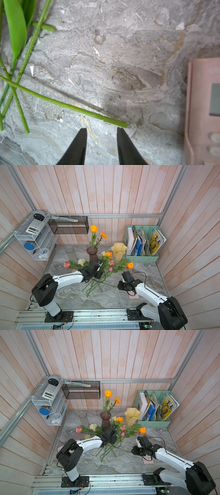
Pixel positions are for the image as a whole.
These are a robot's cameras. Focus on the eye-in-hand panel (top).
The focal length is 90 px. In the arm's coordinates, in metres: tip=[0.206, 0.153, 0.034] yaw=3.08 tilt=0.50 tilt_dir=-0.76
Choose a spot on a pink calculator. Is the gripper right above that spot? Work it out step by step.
Pink calculator: pixel (214, 113)
Going straight down, the gripper lands at: (111, 118)
Error right in the picture ≈ 0.083 m
Error up in the picture ≈ 0.030 m
Picture right, in the arm's axes = (cos(yaw), sin(yaw)) = (cos(3.08), sin(3.08)) = (-0.998, 0.062)
Picture up, in the arm's axes = (-sin(yaw), cos(yaw)) = (-0.062, -0.998)
Move = error right * picture right + error up * picture up = 0.083 * (-0.998, 0.062) + 0.030 * (-0.062, -0.998) = (-0.085, -0.025) m
New position = tip + move = (0.206, 0.153) + (-0.085, -0.025) = (0.121, 0.128) m
Length of the move = sqrt((-0.085)^2 + (-0.025)^2) = 0.089 m
Lined up (within 0.02 m)? 0.089 >= 0.02, so no
